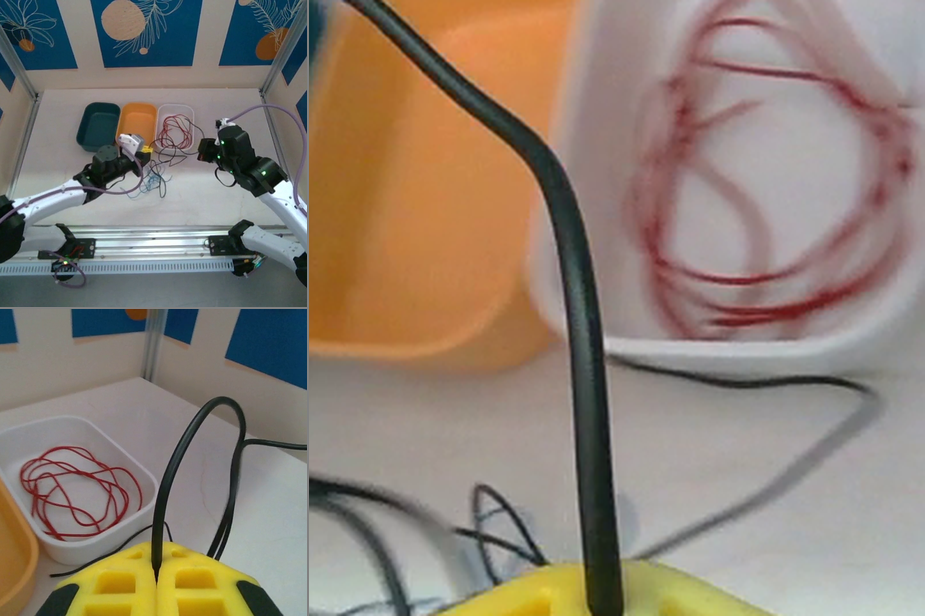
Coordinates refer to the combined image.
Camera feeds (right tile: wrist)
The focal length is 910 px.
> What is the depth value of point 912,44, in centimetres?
41.2 cm
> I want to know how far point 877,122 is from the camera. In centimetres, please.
40.8 cm
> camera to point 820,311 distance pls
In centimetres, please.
38.8 cm
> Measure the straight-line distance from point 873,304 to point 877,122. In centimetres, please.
8.7 cm
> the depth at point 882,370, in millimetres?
371 mm
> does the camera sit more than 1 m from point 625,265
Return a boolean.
False
